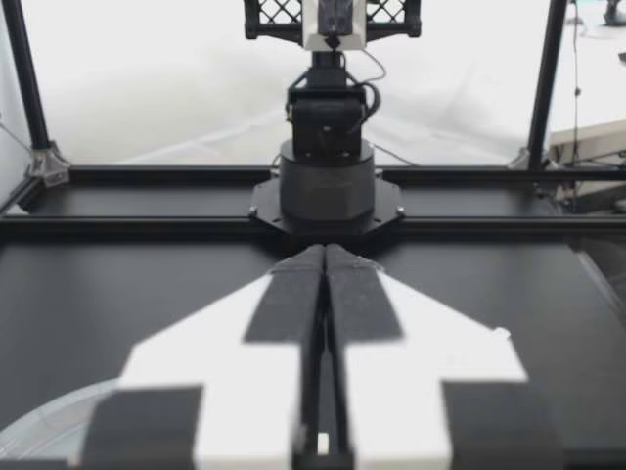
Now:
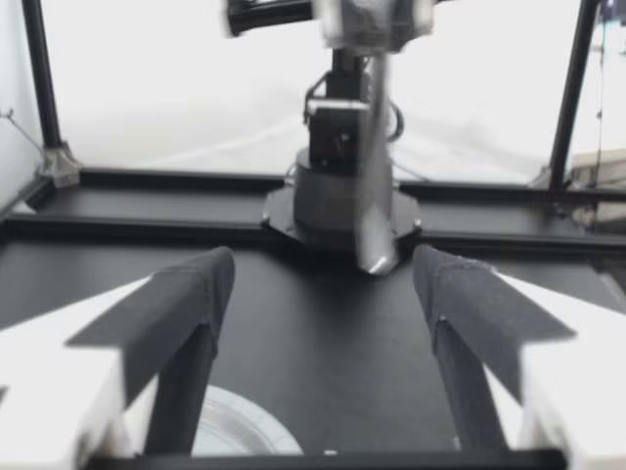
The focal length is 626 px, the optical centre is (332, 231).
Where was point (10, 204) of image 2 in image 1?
[3, 206]
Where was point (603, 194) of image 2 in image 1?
[579, 172]
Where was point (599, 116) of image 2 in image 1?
[576, 93]
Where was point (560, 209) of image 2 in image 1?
[539, 189]
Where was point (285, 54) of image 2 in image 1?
[265, 45]
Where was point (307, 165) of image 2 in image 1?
[291, 157]
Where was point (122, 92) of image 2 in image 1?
[107, 89]
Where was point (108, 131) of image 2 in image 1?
[94, 128]
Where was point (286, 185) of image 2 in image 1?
[272, 176]
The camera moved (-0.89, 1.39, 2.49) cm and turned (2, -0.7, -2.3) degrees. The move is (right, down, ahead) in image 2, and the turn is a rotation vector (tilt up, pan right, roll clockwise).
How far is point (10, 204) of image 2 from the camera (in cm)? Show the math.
Match in image 1: (3, 206)
Lens distortion: small
Corrected for the turn = (3, 206) rotated by (-2, 0.7, 2.3) degrees = (14, 215)
Parallax in y = 215 - 204 = 11 px
Pixels from centre = 215 - 231 = -16 px
Depth = (focal length · move down - pixels from centre · move ahead) / parallax = (626 · 1.39 - (-16) · 2.49) / 11 = (870.14 - (-39.84)) / 11 = 909.98 / 11 = 82.7 cm
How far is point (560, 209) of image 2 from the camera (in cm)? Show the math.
Match in image 1: (539, 189)
Lens distortion: small
Corrected for the turn = (539, 189) rotated by (-2, 0.7, 2.3) degrees = (548, 219)
Parallax in x = 548 - 560 = -12 px
Pixels from centre = 548 - 332 = 216 px
Depth = (focal length · move right - pixels from centre · move ahead) / parallax = (626 · (-0.89) - 216 · 2.49) / (-12) = (-557.14 - 537.84) / (-12) = -1094.98 / (-12) = 91.2 cm
